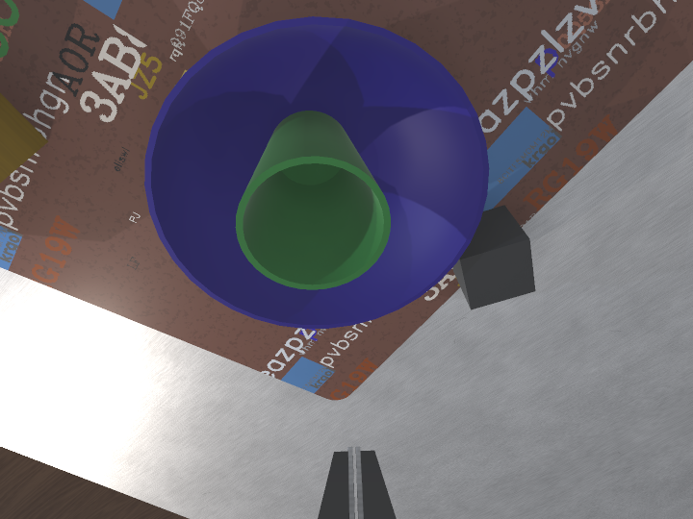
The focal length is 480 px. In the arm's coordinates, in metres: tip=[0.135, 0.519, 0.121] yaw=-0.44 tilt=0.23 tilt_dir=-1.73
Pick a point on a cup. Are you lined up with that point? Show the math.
Cup: at (312, 207)
Going straight down, the gripper lands at: (322, 158)
Error right in the picture ≈ -0.007 m
Error up in the picture ≈ -0.019 m
Picture right, in the arm's axes = (cos(yaw), sin(yaw)) = (cos(-0.44), sin(-0.44)) = (0.905, -0.426)
Picture up, in the arm's axes = (-sin(yaw), cos(yaw)) = (0.426, 0.905)
Move = error right × picture right + error up × picture up = -0.007 × (0.905, -0.426) + (-0.019) × (0.426, 0.905) = (-0.014, -0.014) m
Goal = tip + move = (0.135, 0.519) + (-0.014, -0.014) = (0.121, 0.505) m
Length of the move = √((-0.014)² + (-0.014)²) = 0.01980 m
Lined up (within 0.02 m)? 0.01980 < 0.02, so yes
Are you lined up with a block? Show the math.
Block: at (496, 260)
Going straight down, the gripper lands at: (322, 158)
Error right in the picture ≈ 0.100 m
Error up in the picture ≈ -0.058 m
Picture right, in the arm's axes = (cos(yaw), sin(yaw)) = (cos(-0.44), sin(-0.44)) = (0.905, -0.426)
Picture up, in the arm's axes = (-sin(yaw), cos(yaw)) = (0.426, 0.905)
Move = error right × picture right + error up × picture up = 0.100 × (0.905, -0.426) + (-0.058) × (0.426, 0.905) = (0.066, -0.095) m
Goal = tip + move = (0.135, 0.519) + (0.066, -0.095) = (0.201, 0.424) m
Length of the move = √(0.066² + (-0.095)²) = 0.116 m
Lined up (within 0.02 m)? 0.116 ≥ 0.02, so no
